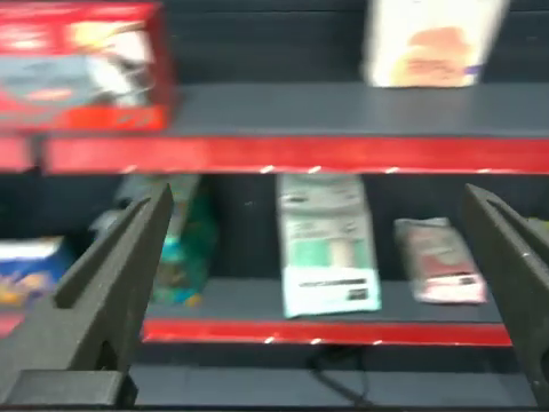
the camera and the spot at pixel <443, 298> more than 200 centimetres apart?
no
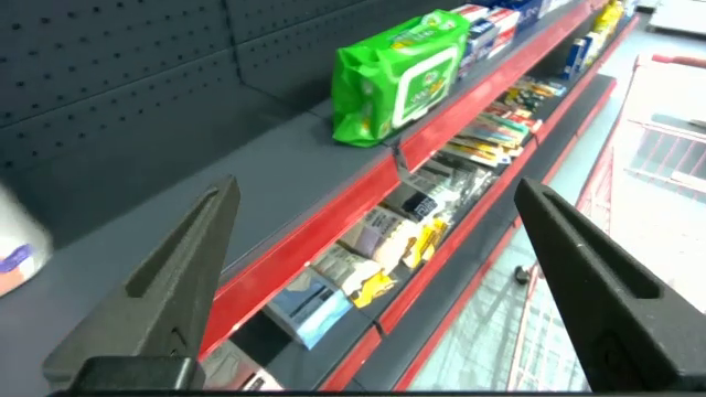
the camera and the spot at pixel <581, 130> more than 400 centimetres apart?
no
